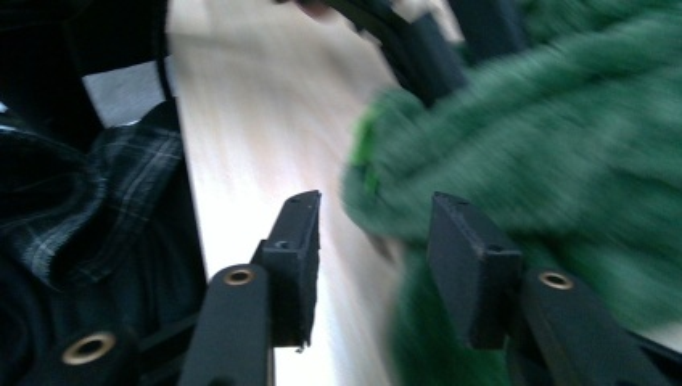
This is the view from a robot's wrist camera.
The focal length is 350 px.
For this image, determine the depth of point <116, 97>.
Approx. 111.7 centimeters

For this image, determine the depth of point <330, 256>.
Approx. 15.9 centimeters

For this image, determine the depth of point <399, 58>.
Approx. 12.3 centimeters

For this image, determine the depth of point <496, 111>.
Approx. 13.4 centimeters

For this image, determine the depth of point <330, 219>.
Approx. 16.9 centimeters

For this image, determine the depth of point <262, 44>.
Approx. 25.4 centimeters

